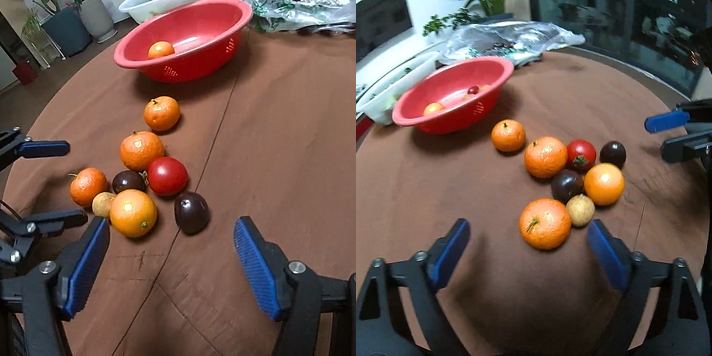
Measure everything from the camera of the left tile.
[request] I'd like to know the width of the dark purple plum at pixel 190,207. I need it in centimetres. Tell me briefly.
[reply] Looks like 2.4 centimetres.
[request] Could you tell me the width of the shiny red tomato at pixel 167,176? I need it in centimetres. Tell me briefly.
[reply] Approximately 3.1 centimetres.
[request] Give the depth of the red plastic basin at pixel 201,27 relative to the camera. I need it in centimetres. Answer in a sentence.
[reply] Its depth is about 33.6 centimetres.
